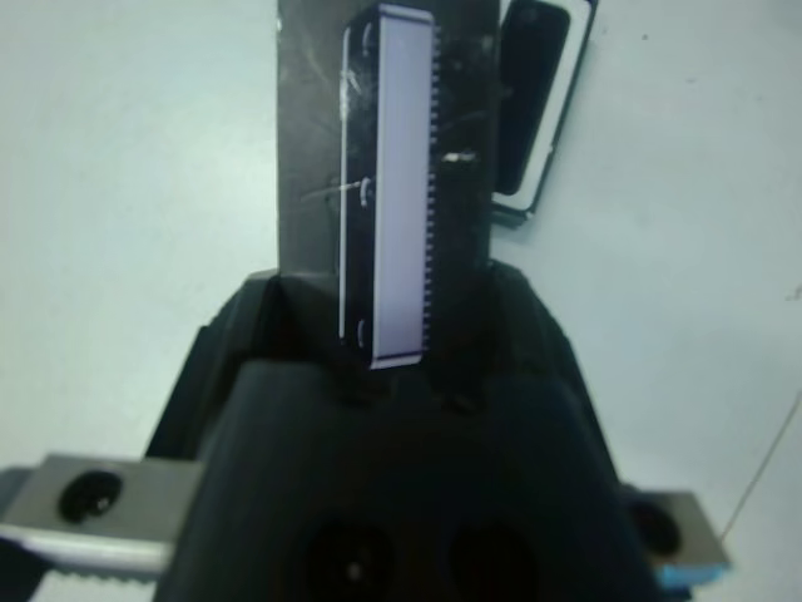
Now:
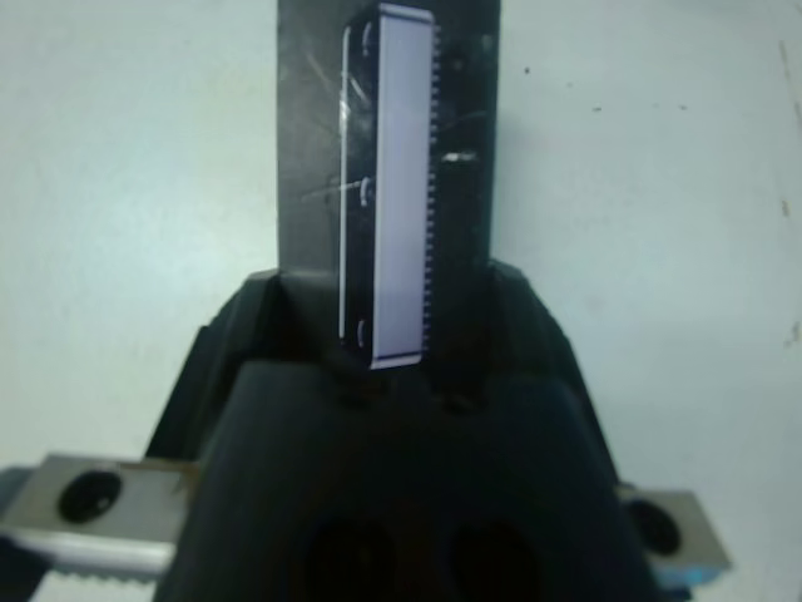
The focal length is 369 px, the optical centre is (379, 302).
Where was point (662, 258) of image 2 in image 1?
[707, 208]
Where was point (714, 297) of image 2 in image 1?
[740, 249]
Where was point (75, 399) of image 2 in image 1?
[254, 185]
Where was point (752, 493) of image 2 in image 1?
[725, 408]
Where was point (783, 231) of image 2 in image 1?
out of view
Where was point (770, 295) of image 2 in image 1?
[786, 262]
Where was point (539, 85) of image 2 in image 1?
[651, 53]
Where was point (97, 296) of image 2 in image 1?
hidden
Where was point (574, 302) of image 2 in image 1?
[627, 220]
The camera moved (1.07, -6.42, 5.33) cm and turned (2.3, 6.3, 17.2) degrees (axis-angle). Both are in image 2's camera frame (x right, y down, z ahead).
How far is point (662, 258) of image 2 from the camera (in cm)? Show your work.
In image 1: (707, 208)
Lens distortion: small
With the camera's turn undone = (707, 208) rotated by (-2.3, -6.3, -17.2) degrees = (602, 152)
Parallax in y = 152 - 258 = -106 px
Pixels from centre = 152 - 302 = -150 px
Depth = (focal length * move down - pixels from centre * move ahead) / parallax = (369 * (-6.42) - (-150) * 5.33) / (-106) = (-2368.98 - (-799.5)) / (-106) = -1569.48 / (-106) = 14.8 cm
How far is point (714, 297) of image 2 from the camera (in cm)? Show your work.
In image 1: (740, 249)
Lens distortion: small
With the camera's turn undone = (740, 249) rotated by (-2.3, -6.3, -17.2) degrees = (640, 180)
Parallax in y = 180 - 297 = -117 px
Pixels from centre = 180 - 302 = -122 px
Depth = (focal length * move down - pixels from centre * move ahead) / parallax = (369 * (-6.42) - (-122) * 5.33) / (-117) = (-2368.98 - (-650.26)) / (-117) = -1718.72 / (-117) = 14.7 cm
